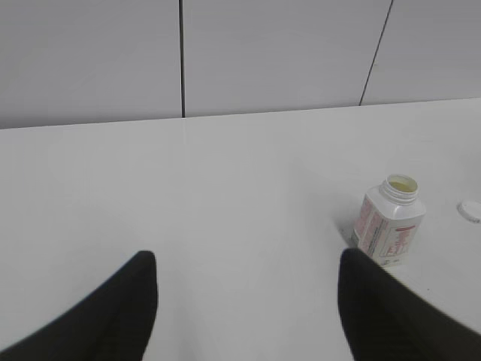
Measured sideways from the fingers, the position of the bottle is 158 millimeters right.
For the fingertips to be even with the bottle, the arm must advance 255 millimeters.
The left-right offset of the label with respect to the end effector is 156 millimeters right.
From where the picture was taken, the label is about 416 millimeters away.
